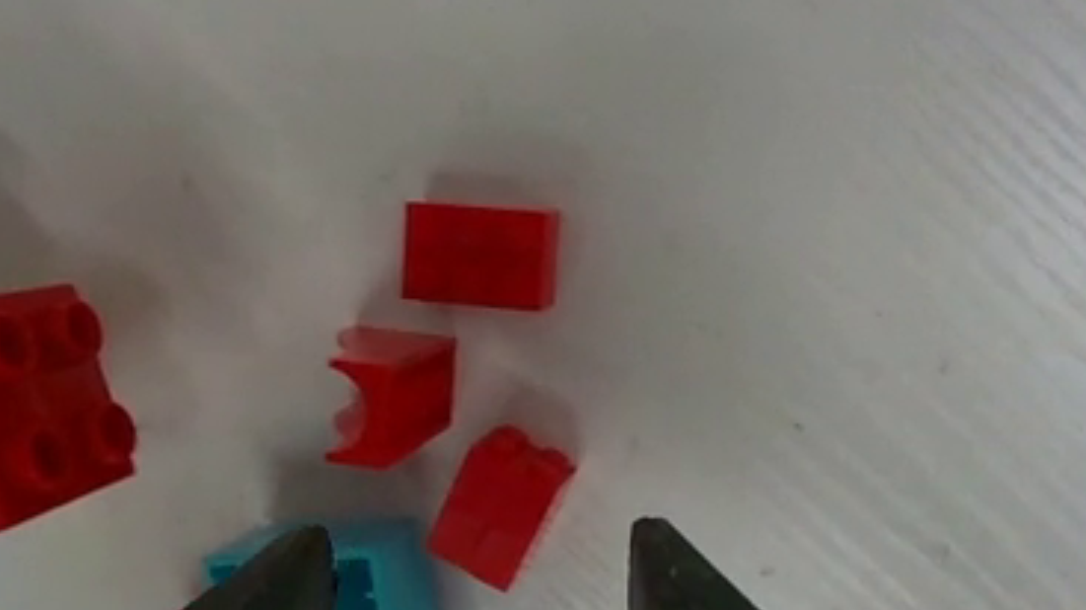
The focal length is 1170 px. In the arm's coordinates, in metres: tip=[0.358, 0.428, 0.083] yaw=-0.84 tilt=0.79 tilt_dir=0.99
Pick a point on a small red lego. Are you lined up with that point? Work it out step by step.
Small red lego: pixel (492, 519)
Where the gripper would land if lowered straight down: (546, 491)
Gap right in the image ≈ -0.008 m
Gap up in the image ≈ -0.005 m
Image right, in the arm's axes = (cos(yaw), sin(yaw)) = (cos(-0.84), sin(-0.84)) = (0.667, -0.745)
Image up, in the arm's axes = (-sin(yaw), cos(yaw)) = (0.745, 0.667)
Move = gap right * image right + gap up * image up = -0.008 * (0.667, -0.745) + (-0.005) * (0.745, 0.667) = (-0.009, 0.003) m
New position = tip + move = (0.358, 0.428) + (-0.009, 0.003) = (0.349, 0.431) m
Length of the move = sqrt((-0.009)^2 + 0.003^2) = 0.009 m
Lined up (within 0.02 m)? 0.009 < 0.02, so yes
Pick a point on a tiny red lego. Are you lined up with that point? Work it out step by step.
Tiny red lego: pixel (400, 371)
Where the gripper would land if lowered straight down: (546, 491)
Gap right in the image ≈ -0.019 m
Gap up in the image ≈ 0.020 m
Image right, in the arm's axes = (cos(yaw), sin(yaw)) = (cos(-0.84), sin(-0.84)) = (0.667, -0.745)
Image up, in the arm's axes = (-sin(yaw), cos(yaw)) = (0.745, 0.667)
Move = gap right * image right + gap up * image up = -0.019 * (0.667, -0.745) + 0.020 * (0.745, 0.667) = (0.002, 0.027) m
New position = tip + move = (0.358, 0.428) + (0.002, 0.027) = (0.360, 0.455) m
Length of the move = sqrt(0.002^2 + 0.027^2) = 0.027 m
Lined up (within 0.02 m)? 0.027 >= 0.02, so no
